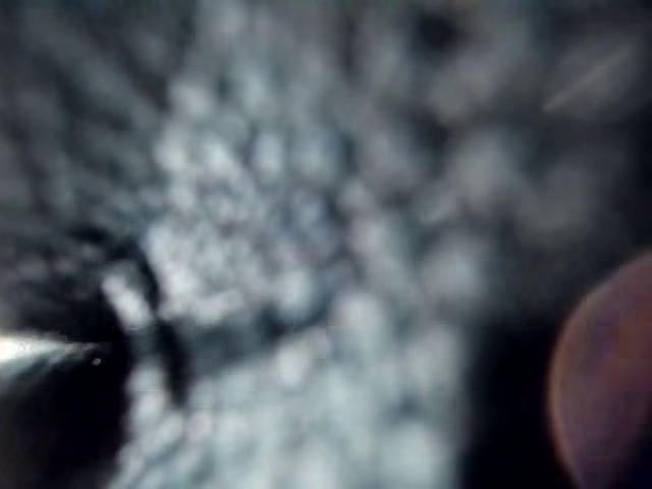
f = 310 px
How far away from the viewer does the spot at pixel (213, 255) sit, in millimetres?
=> 41 mm
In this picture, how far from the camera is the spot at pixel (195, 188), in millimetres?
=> 38 mm
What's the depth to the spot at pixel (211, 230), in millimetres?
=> 40 mm
